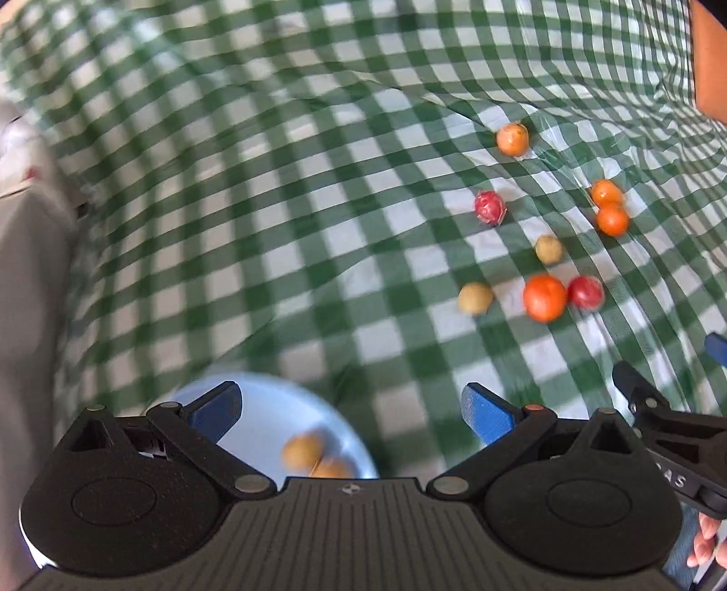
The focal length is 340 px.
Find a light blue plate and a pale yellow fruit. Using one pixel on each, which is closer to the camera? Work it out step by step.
Light blue plate: pixel (278, 409), depth ≈ 21.3 cm
Pale yellow fruit: pixel (475, 296), depth ≈ 24.0 cm
Compare the depths: 21.3 < 24.0
Closer to the camera: light blue plate
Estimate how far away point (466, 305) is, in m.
0.244
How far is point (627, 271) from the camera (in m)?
0.245
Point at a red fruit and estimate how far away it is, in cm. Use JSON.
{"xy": [490, 210], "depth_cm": 27.5}
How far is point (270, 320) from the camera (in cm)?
26.5
